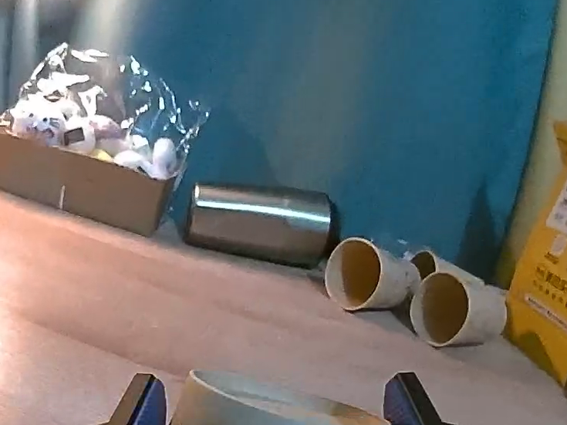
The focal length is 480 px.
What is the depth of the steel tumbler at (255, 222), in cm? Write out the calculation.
True span ≈ 16.3 cm
Opposite edges: (188, 213), (336, 233)
Span in pixels = √((336 − 188)² + (233 − 213)²) = 149 px
Depth = focal length × true span / span in pixels = 480 × 16.3 / 149 = 52.5 cm
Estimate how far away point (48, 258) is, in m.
0.364
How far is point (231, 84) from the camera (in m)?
0.564
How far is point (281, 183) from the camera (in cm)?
60.0
